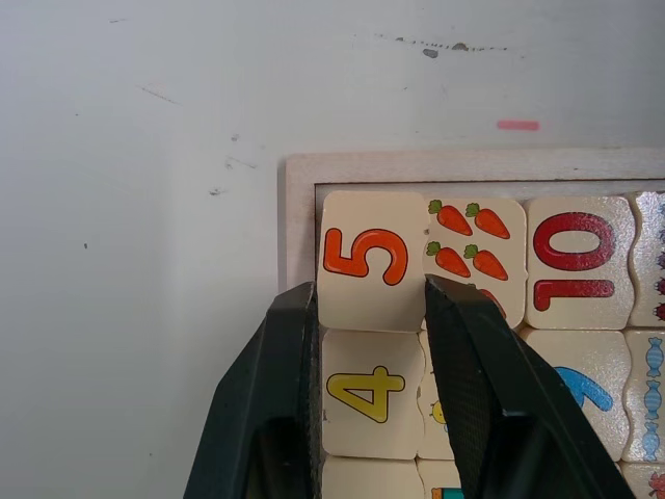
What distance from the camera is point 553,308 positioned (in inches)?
4.27

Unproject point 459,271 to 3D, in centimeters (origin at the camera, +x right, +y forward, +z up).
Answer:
(3.4, 11.0, -0.6)

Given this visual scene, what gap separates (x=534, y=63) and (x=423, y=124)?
0.113 feet

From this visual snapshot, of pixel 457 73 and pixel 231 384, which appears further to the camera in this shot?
pixel 457 73

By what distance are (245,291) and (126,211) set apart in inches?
1.68

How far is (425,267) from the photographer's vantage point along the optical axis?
0.362ft

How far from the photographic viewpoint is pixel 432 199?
111 millimetres

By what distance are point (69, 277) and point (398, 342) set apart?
3.89 inches

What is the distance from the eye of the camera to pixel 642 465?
108 millimetres

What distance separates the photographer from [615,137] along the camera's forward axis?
110 mm

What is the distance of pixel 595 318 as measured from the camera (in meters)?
0.108

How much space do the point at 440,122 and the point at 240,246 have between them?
0.217 ft

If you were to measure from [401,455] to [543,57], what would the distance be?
0.383 feet

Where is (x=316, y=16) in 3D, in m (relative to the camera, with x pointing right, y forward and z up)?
(-0.004, 0.115, 0.066)

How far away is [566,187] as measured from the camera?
0.364ft

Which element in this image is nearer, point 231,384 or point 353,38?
point 231,384

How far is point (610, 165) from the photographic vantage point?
10.9 centimetres

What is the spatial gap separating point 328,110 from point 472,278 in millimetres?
61

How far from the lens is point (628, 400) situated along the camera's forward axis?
0.354ft

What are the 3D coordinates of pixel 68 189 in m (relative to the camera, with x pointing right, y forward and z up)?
(-0.078, 0.121, 0.017)
